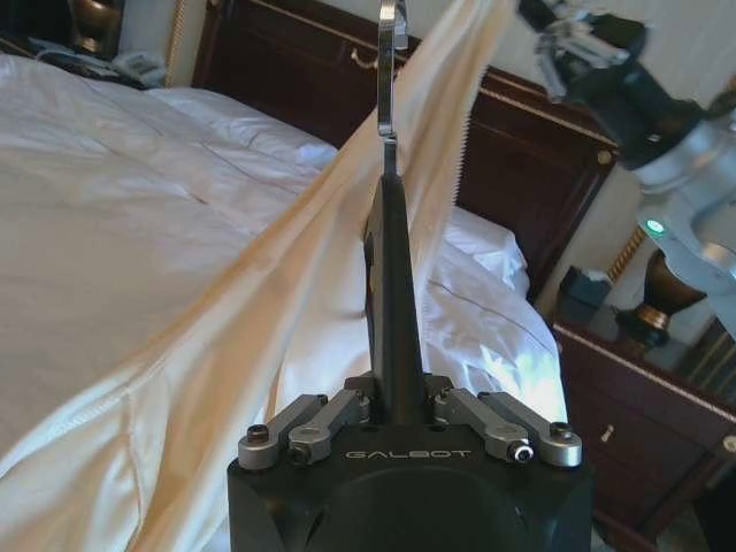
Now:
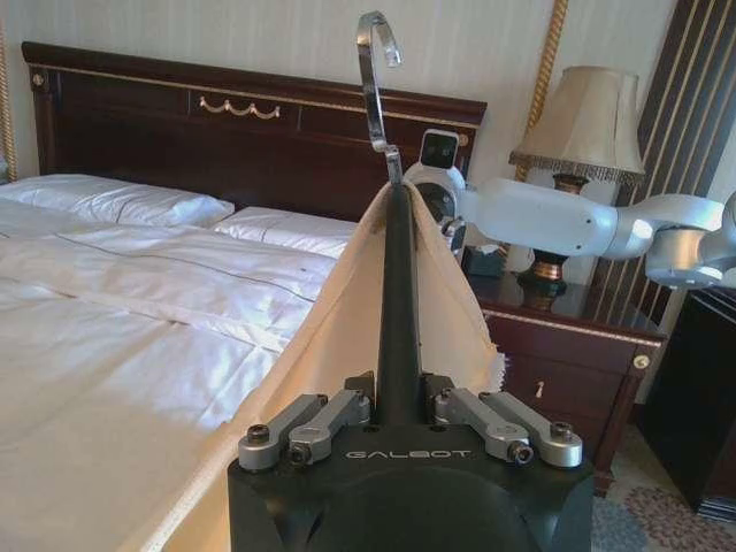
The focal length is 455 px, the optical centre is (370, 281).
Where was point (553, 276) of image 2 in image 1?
[658, 325]
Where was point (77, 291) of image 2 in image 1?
[210, 199]
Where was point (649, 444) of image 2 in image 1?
[704, 532]
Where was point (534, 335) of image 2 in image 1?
[619, 377]
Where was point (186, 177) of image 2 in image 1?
[317, 123]
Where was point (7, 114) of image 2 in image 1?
[179, 26]
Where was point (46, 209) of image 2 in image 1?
[193, 119]
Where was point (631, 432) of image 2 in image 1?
[687, 513]
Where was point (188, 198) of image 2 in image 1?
[314, 143]
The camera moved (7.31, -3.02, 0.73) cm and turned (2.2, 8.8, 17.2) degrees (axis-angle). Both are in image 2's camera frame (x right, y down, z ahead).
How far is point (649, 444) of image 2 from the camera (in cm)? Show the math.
In image 1: (704, 532)
Lens distortion: small
Without the rotation = (704, 532) rotated by (-2.2, -8.8, -17.2) degrees = (666, 436)
Parallax in x = 666 - 649 = 17 px
Pixels from centre = 666 - 370 = 296 px
Depth = (focal length * move right - pixels from centre * move ahead) / parallax = (455 * 7.31 - 296 * 0.73) / 17 = (3326.05 - 216.08) / 17 = 3109.97 / 17 = 182.9 cm
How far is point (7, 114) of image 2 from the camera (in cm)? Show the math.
In image 1: (179, 26)
Lens distortion: small
Without the rotation = (179, 26) rotated by (-2.2, -8.8, -17.2) degrees = (24, 109)
Parallax in x = 24 - 7 = 17 px
Pixels from centre = 24 - 370 = -346 px
Depth = (focal length * move right - pixels from centre * move ahead) / parallax = (455 * 7.31 - (-346) * 0.73) / 17 = (3326.05 - (-252.58)) / 17 = 3578.63 / 17 = 210.5 cm
